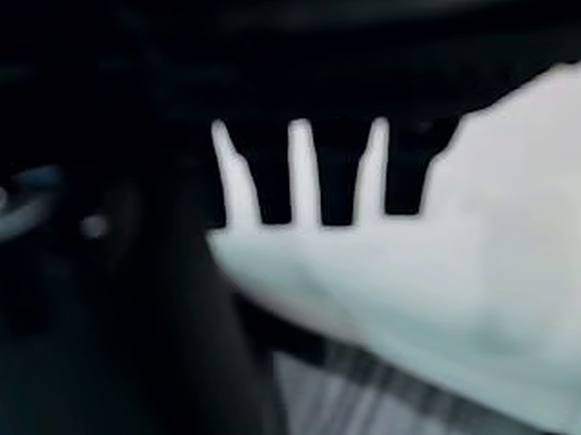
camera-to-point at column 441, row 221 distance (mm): 215
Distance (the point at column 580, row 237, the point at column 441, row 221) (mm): 51
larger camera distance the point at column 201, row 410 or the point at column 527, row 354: point at column 527, row 354
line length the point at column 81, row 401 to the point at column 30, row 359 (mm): 9
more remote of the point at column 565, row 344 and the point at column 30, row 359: point at column 565, row 344
